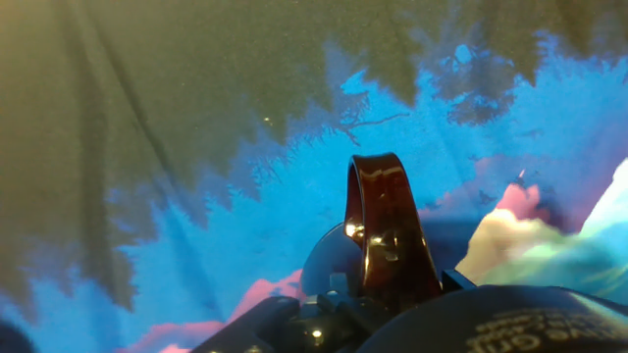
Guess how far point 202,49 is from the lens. 0.35 metres
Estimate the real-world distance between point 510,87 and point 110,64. 0.32 metres
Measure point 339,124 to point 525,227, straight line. 0.17 metres
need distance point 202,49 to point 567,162 0.31 metres
